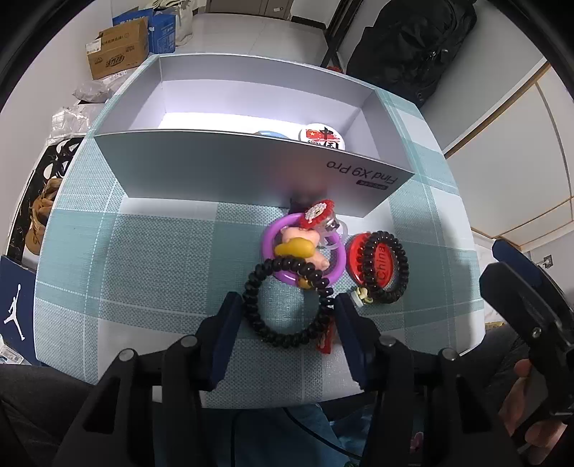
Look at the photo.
Q: Let me know the depth of the point at [191, 271]. Measure in millimetres.
A: 123mm
Q: Let me know the depth of the point at [283, 420]. Measure in millimetres.
A: 217mm
Q: Could you tell me how far apart the point at [324, 305] and the point at [283, 420] really are, in millimetres?
A: 216mm
